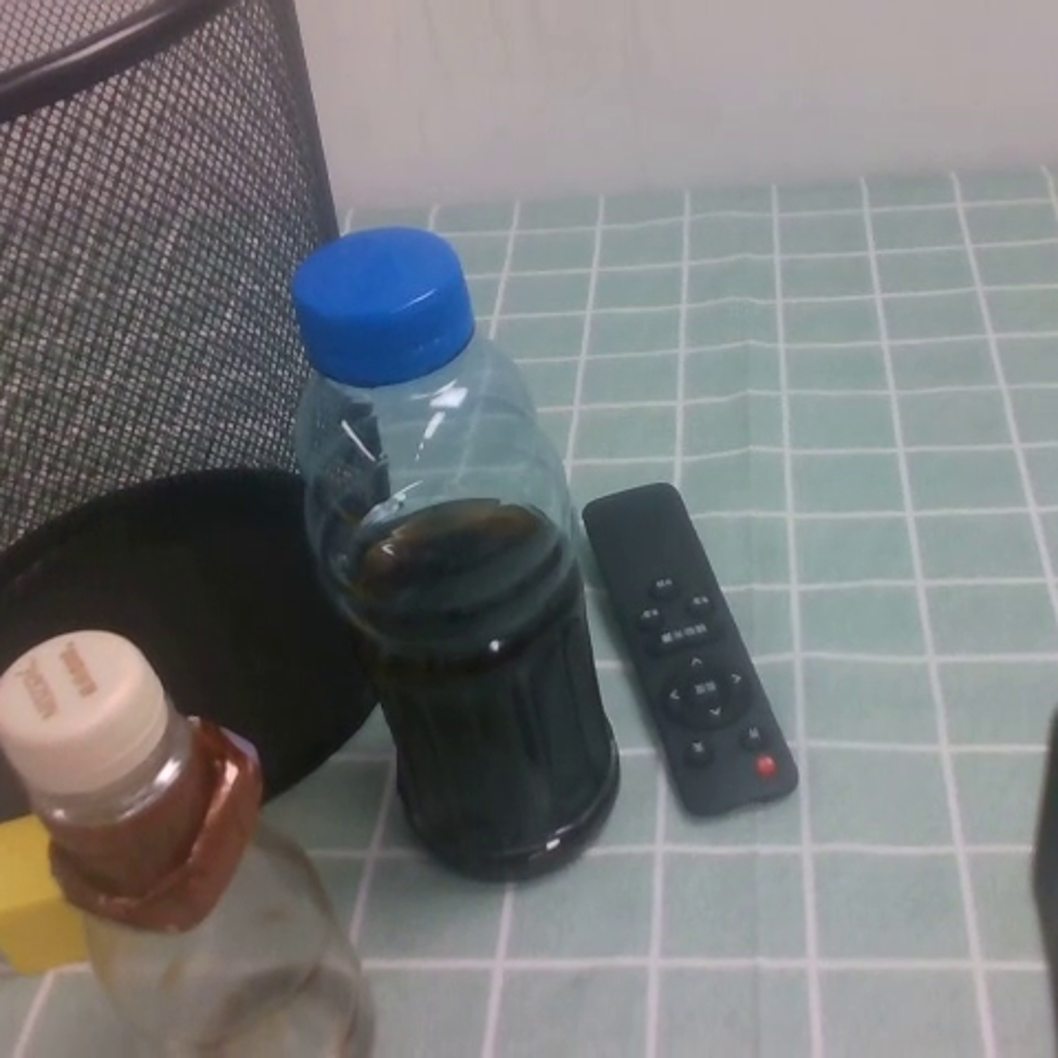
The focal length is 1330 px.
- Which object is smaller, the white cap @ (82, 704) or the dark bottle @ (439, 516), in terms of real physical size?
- The white cap
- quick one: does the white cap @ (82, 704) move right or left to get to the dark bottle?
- Right
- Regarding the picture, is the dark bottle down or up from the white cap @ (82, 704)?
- Up
